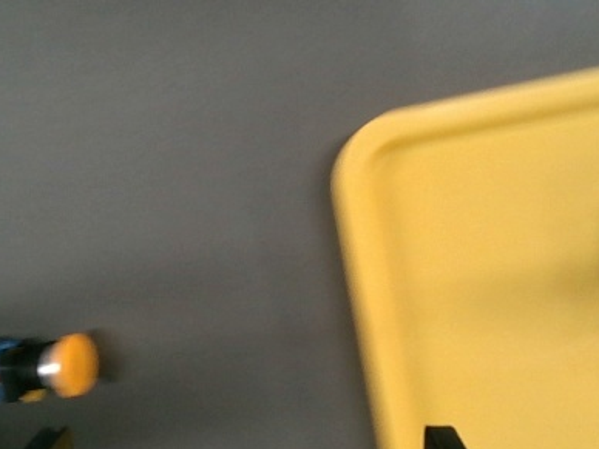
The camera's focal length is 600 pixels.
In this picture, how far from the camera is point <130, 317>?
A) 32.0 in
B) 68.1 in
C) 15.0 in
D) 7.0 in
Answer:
C
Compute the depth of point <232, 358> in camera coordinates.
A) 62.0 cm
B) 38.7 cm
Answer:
B
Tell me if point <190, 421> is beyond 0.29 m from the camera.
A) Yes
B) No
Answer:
A
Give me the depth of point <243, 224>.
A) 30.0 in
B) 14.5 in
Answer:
B
